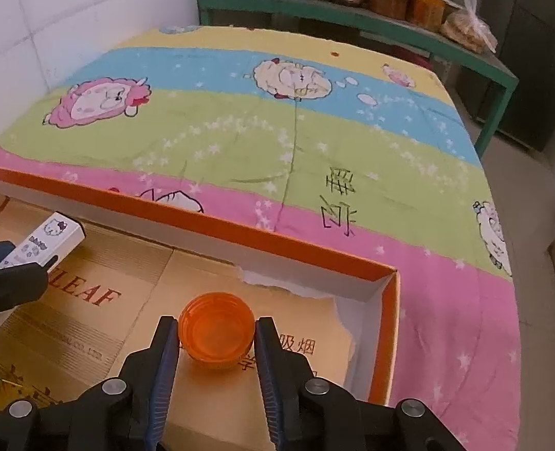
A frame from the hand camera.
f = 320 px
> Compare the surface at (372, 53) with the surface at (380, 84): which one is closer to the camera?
surface at (380, 84)
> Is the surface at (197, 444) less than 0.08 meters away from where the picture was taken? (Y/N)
N.
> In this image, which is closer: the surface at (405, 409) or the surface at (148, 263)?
surface at (405, 409)
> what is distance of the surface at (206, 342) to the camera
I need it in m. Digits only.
0.114
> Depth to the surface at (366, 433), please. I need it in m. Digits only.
0.063
